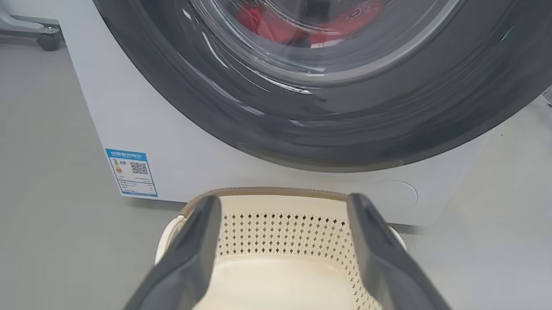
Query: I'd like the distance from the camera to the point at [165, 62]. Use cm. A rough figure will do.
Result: 37 cm
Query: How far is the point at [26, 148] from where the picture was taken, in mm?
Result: 547 mm
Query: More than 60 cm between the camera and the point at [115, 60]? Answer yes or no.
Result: No
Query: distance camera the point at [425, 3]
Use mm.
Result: 341 mm
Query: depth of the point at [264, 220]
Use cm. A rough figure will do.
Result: 47 cm
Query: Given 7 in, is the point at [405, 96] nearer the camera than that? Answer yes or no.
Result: No
